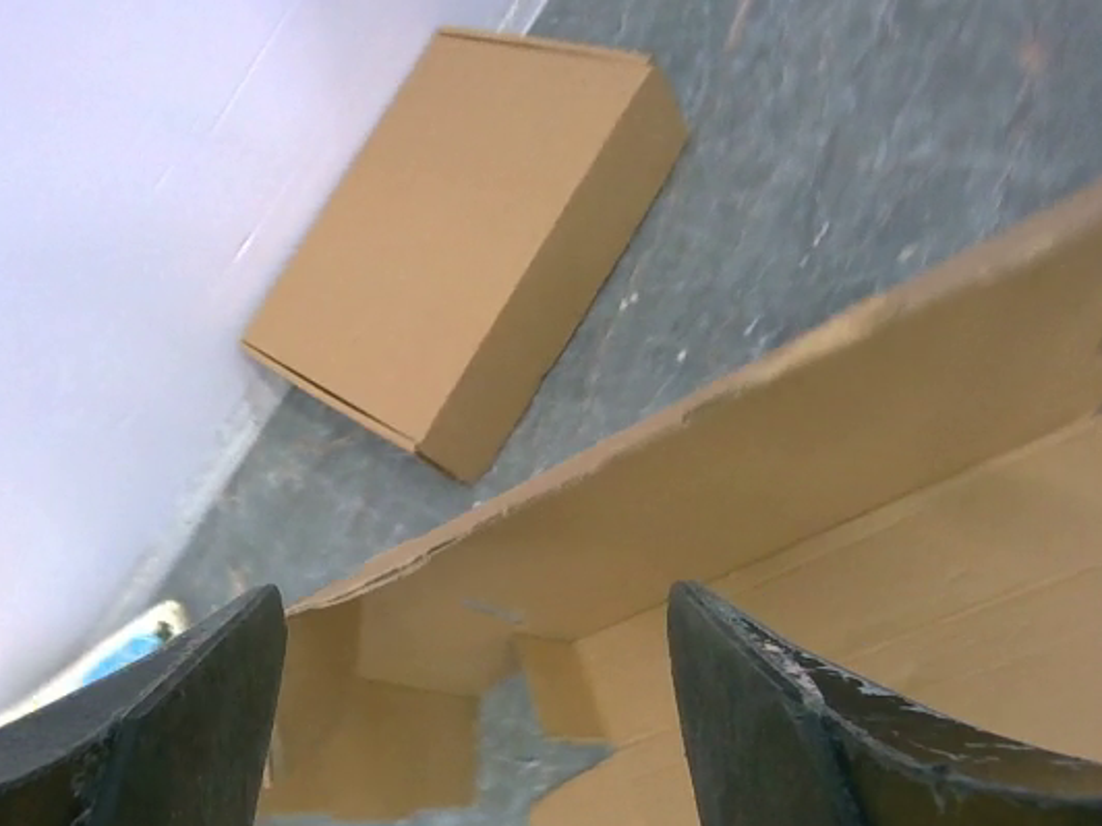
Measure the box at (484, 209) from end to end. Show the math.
Physical size ≈ 25.9 cm
Edges: (355, 419), (584, 49)
Apparent size = √((584 − 355)² + (419 − 49)²) = 435 px
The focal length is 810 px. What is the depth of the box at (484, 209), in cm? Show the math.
Distance from the camera = focal length × physical size ÷ apparent size = 810 × 25.9 ÷ 435 = 48.2 cm
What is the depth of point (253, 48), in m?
0.488
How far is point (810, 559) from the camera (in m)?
0.388
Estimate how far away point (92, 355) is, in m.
0.504
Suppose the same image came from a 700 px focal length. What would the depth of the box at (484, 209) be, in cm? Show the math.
Distance from the camera = focal length × physical size ÷ apparent size = 700 × 25.9 ÷ 435 = 41.7 cm
